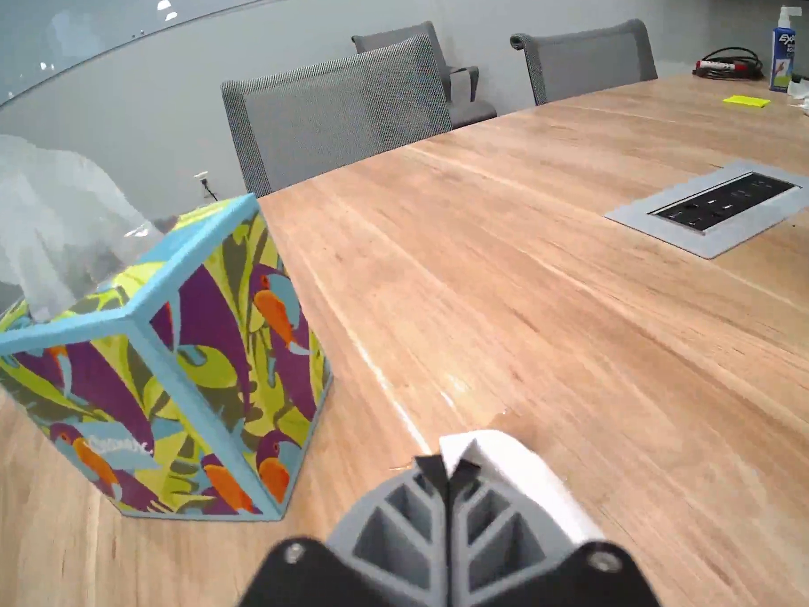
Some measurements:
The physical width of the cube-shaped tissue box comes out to 0.14 m.
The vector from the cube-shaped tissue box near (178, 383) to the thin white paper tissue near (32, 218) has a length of 0.10 m.
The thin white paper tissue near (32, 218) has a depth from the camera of 0.15 m.
